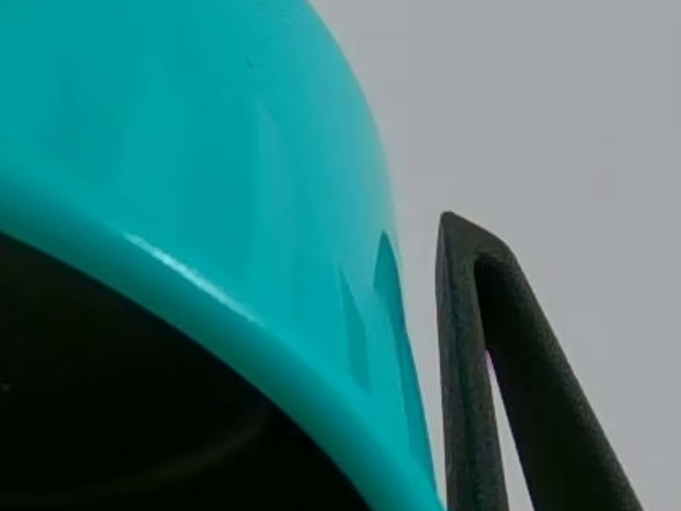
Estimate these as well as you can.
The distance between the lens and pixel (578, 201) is 22.8cm.
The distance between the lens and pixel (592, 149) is 22.5cm.
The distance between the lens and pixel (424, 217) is 23.7cm.
